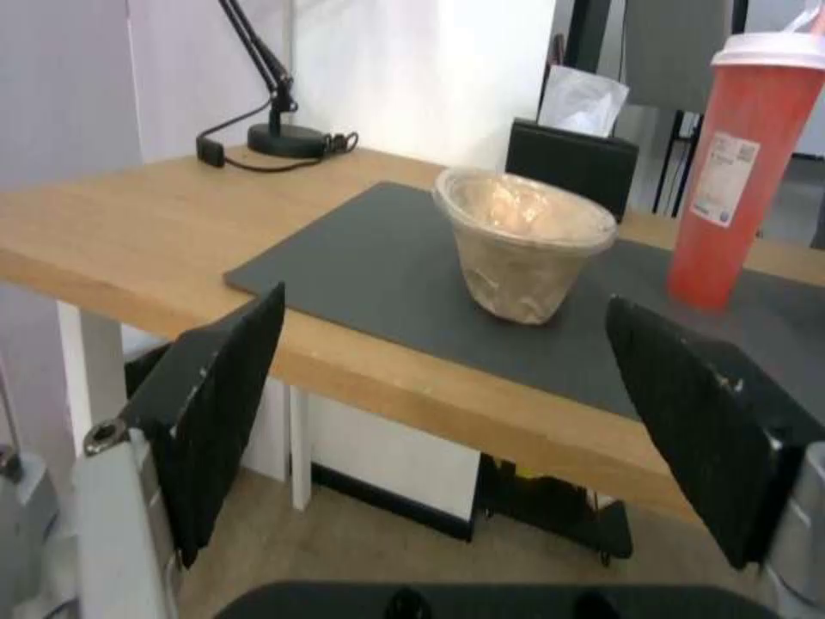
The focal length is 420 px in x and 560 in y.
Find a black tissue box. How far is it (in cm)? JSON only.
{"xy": [591, 166], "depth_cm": 66.0}
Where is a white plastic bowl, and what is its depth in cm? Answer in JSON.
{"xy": [537, 254], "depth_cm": 27.2}
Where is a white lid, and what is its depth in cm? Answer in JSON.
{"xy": [754, 48], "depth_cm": 34.6}
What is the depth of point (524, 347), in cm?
31.5
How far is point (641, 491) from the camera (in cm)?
23.4
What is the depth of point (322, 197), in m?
0.559
